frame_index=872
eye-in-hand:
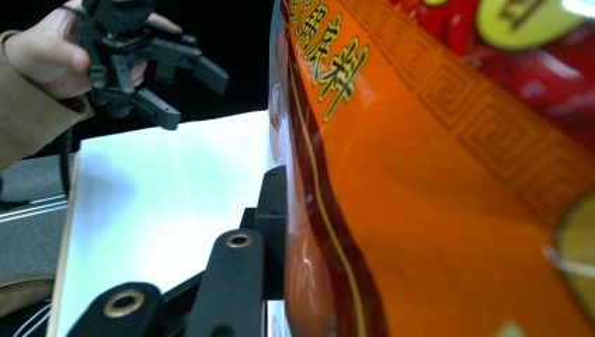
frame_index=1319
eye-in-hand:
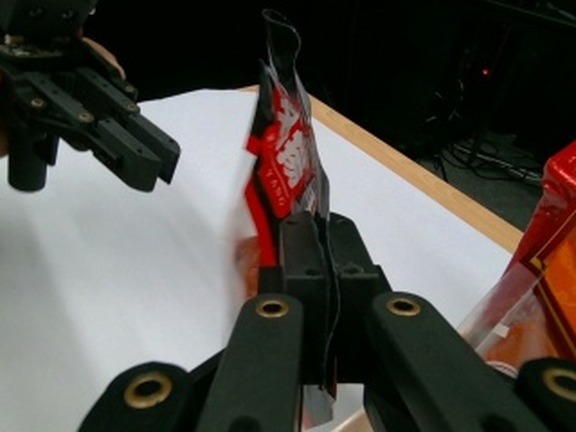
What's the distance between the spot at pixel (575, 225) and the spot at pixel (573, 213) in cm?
0.6 cm
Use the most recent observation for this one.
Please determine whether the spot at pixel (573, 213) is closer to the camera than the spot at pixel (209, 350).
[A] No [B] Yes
B
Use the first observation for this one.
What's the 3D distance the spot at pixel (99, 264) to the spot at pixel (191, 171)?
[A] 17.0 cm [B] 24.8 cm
A
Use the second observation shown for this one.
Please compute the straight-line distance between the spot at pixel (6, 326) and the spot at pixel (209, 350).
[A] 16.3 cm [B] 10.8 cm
A
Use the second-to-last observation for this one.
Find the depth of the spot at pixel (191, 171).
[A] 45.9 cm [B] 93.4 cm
A
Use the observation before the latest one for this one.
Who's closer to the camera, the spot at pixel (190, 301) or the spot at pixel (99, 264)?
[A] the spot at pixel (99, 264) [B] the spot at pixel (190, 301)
B
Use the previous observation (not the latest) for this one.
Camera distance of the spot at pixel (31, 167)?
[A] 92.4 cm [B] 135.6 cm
B
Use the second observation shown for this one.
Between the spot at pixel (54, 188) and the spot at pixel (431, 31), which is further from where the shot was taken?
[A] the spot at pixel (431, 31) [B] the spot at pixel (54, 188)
A
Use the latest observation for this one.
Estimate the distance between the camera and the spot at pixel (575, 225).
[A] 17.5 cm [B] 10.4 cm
A
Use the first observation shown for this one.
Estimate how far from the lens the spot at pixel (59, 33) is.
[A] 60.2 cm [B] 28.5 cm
B
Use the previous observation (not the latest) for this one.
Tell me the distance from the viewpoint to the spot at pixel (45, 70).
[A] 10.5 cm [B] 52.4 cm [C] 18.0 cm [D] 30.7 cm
D
